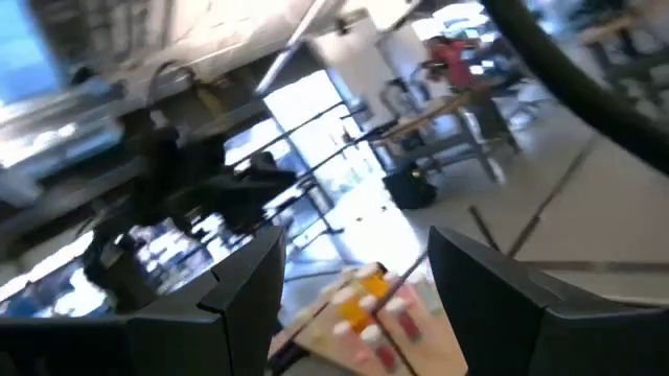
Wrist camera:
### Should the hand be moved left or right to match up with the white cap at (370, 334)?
Right.

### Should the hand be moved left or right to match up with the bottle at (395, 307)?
Right.

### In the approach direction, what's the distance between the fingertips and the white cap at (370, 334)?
26.7cm from the fingertips.

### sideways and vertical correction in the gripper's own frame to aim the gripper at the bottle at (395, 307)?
The gripper should go 7.5cm right and 26.6cm down.

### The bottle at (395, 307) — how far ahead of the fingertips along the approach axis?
Roughly 28.5cm.

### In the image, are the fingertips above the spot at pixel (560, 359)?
Yes.

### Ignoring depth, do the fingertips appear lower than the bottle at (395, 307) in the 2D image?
No.

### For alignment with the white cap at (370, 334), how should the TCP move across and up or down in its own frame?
Move the gripper 4.0cm right and 29.6cm down.

